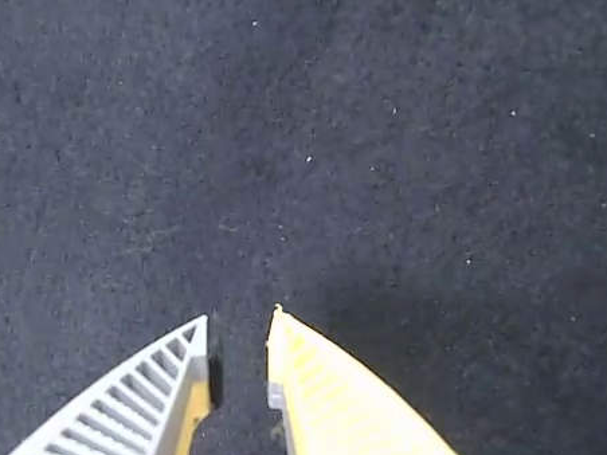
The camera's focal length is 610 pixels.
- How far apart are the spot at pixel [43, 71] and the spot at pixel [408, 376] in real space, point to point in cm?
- 12.0 centimeters.
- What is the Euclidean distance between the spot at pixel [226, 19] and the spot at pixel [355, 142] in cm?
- 4.5 centimeters.
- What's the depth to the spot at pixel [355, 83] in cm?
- 15.0 centimeters.
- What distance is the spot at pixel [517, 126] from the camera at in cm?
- 14.6 centimeters.
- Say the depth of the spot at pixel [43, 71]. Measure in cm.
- 15.6 centimeters.
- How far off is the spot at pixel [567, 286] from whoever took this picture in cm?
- 14.3 centimeters.
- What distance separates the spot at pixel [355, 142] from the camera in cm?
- 14.9 centimeters.
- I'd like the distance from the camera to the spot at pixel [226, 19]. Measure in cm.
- 15.3 centimeters.
